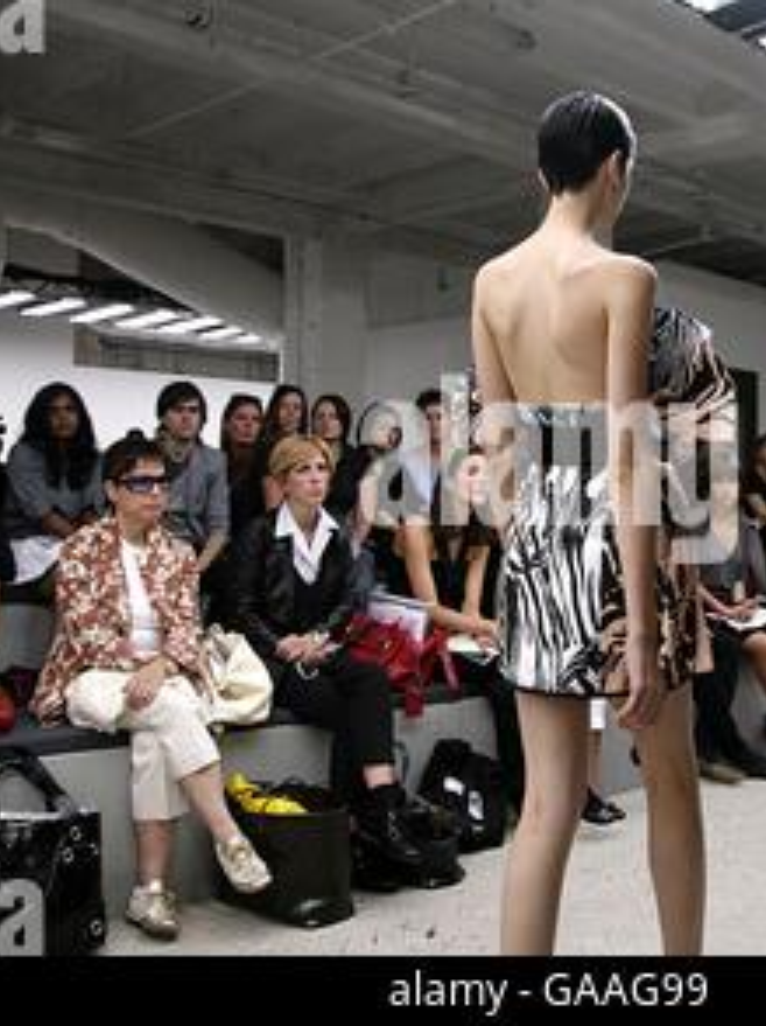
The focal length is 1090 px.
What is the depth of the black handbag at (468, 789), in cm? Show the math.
Edge pixels: (461, 739), (462, 853)
Physical span ~ 34.4 cm
Span in the image = sqrt((462 - 461)**2 + (853 - 739)**2) = 114 px
Depth = focal length * physical span / span in the image = 1090 * 34.4 / 114 = 328.9 cm
